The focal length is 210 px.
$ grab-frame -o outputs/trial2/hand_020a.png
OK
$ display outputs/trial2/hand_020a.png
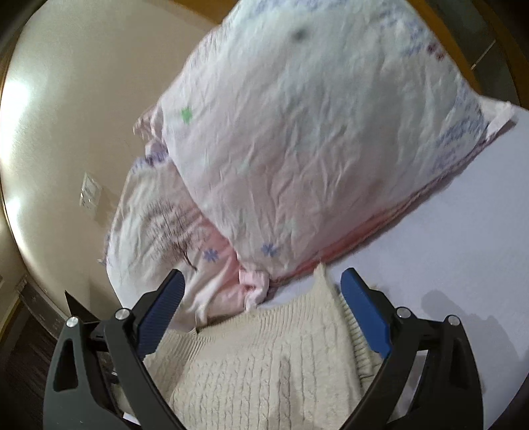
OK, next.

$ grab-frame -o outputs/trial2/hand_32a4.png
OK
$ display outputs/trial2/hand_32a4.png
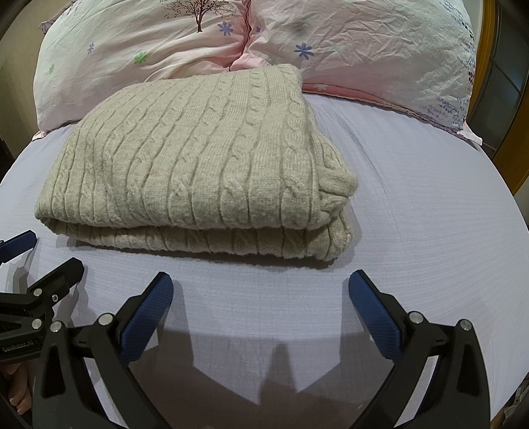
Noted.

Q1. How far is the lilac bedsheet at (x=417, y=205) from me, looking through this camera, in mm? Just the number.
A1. 135

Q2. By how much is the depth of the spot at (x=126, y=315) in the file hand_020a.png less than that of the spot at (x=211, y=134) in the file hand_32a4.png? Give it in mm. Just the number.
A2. 32

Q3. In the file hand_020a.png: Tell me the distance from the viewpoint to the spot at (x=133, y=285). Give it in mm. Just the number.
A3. 300

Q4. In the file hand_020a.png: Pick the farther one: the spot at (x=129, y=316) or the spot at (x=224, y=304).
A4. spot at (x=224, y=304)

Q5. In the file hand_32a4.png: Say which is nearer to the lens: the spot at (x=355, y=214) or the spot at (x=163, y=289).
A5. spot at (x=163, y=289)

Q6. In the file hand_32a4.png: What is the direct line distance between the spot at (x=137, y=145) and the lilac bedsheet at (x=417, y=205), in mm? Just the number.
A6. 192

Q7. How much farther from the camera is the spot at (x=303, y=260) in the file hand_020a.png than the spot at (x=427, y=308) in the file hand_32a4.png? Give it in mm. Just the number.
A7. 108

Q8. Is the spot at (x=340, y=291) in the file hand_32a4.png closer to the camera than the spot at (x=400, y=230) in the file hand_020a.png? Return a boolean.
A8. True

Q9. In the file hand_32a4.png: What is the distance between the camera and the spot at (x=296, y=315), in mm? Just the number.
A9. 95

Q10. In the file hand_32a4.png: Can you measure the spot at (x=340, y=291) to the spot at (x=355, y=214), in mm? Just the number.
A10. 53

